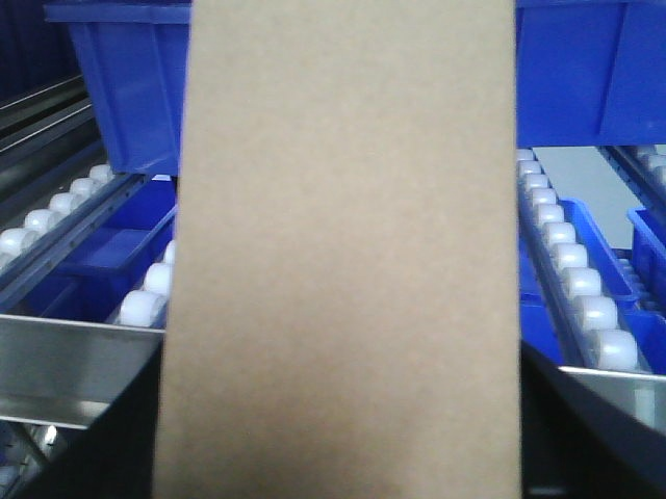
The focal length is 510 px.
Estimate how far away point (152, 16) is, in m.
0.472
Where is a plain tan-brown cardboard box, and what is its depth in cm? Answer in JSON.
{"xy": [340, 364], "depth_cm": 7.9}
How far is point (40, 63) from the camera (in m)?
0.828
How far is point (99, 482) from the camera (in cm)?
7.0
